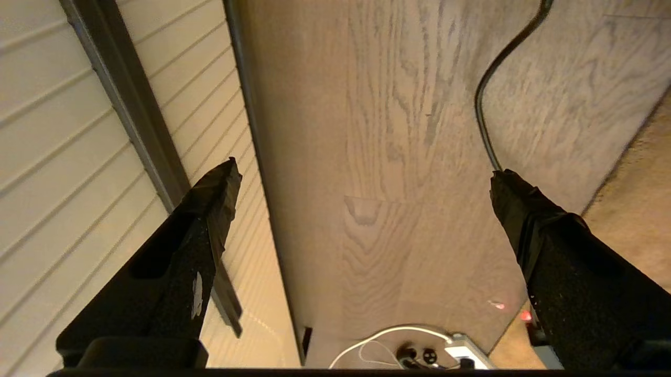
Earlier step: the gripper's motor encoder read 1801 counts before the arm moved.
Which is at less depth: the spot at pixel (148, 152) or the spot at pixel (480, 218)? The closer one is the spot at pixel (148, 152).
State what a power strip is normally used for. A power strip is normally used to plug several electrical devices into one outlet.
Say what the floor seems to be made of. The floor seems to be made of wood or a wood-look laminate.
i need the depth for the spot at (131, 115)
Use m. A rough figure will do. Looks like 0.18 m.
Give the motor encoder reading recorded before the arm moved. 1801 counts
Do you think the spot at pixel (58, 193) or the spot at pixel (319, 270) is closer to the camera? The spot at pixel (58, 193) is closer to the camera.
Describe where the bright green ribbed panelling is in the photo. The ribbed panelling is on the left side, but it is white or cream rather than bright green.
